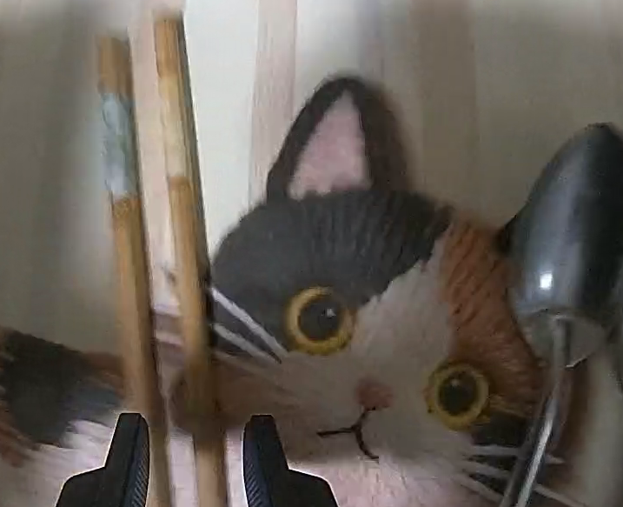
Give the pixel coordinates of the calico cat-shaped woven mat.
(373, 313)

Calculate the distance from pixel (131, 223) to pixel (476, 396). (in centimeters) Roughly is fine.
about 8 centimetres

